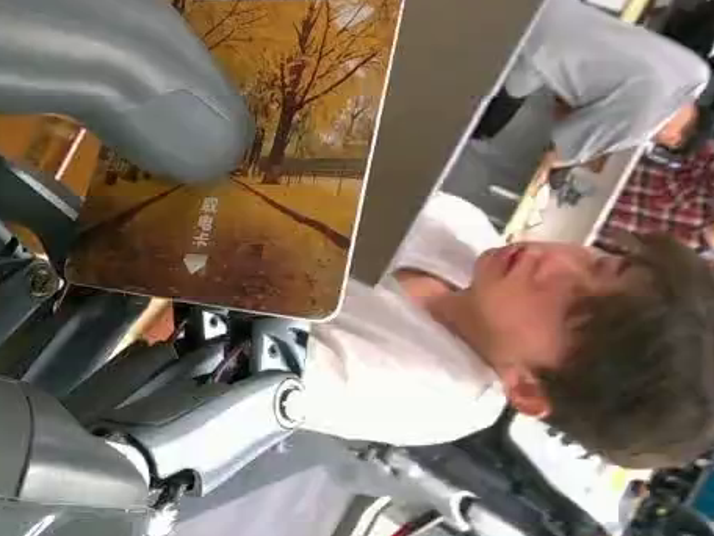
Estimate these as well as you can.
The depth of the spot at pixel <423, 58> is 40.9cm.
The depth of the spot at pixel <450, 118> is 39.3cm.
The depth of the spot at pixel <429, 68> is 40.6cm.
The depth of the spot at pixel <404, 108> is 40.7cm.
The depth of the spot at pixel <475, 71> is 39.4cm.
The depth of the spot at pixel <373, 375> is 65.3cm.
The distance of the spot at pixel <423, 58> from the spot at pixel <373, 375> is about 33.3cm.
